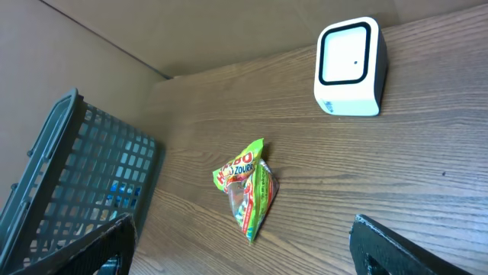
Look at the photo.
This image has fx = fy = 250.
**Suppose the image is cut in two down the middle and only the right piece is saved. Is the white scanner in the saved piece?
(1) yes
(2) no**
(1)

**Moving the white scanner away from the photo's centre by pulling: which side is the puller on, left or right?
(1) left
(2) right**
(2)

